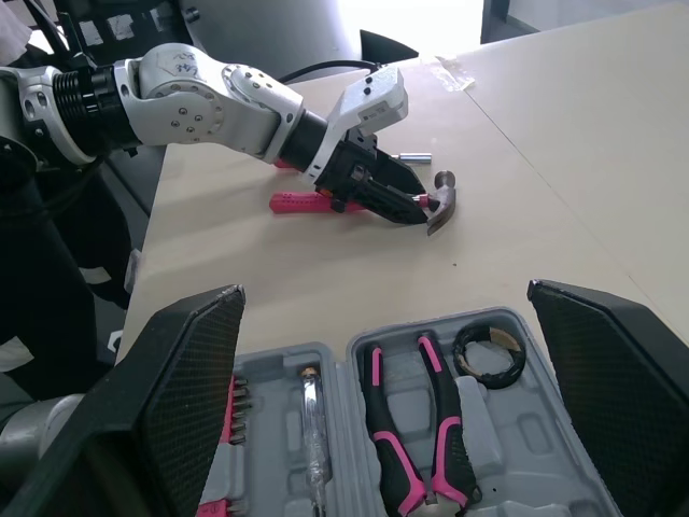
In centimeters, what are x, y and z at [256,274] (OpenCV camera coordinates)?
(-7.8, 1.3, 36.4)

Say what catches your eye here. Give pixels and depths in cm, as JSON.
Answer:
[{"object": "black tape roll", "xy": [488, 353], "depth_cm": 27.1}, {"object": "screwdriver", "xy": [312, 404], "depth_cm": 25.7}]

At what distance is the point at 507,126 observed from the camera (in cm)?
47.8

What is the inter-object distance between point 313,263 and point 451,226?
0.126 m

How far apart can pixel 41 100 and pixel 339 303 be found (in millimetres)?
247

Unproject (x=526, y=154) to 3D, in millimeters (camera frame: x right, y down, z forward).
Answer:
(186, -107, 436)

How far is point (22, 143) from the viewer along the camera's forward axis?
28.5 cm

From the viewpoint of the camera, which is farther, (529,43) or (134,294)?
(529,43)

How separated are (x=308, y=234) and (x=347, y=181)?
0.071m

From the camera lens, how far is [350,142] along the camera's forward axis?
333 millimetres

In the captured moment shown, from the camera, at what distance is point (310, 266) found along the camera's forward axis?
14.24 inches

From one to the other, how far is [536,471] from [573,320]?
179 millimetres

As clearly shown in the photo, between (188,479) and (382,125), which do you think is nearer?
(188,479)

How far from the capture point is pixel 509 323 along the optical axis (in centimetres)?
27.7

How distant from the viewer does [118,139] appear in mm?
304

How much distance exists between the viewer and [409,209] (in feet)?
1.216

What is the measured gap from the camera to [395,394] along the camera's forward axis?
0.851ft

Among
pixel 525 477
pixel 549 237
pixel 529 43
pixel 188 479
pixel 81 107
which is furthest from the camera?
pixel 529 43
